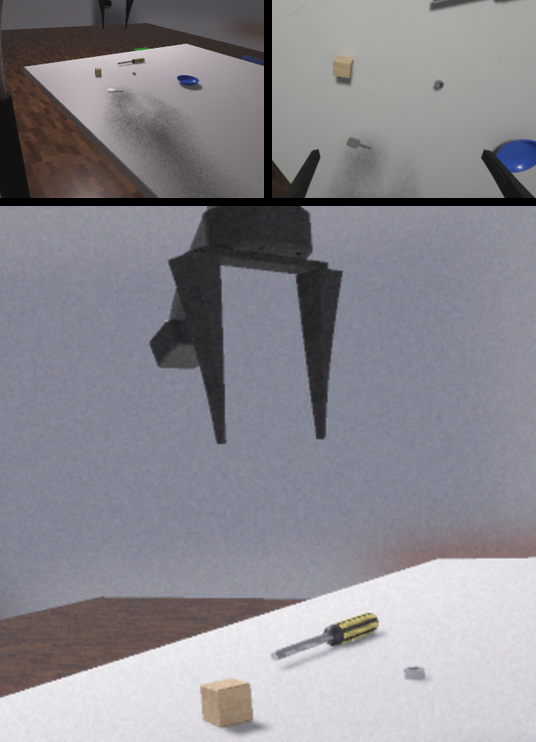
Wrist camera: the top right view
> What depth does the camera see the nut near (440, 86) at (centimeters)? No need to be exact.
That's 28 centimeters.
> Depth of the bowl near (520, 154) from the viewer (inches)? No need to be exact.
The depth is 15 inches.
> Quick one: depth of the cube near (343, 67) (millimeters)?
It's 219 millimeters away.
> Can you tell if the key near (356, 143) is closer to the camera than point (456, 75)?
No.
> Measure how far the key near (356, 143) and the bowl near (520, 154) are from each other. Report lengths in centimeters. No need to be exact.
Roughly 32 centimeters.
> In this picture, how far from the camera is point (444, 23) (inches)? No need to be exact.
Estimated at 9 inches.
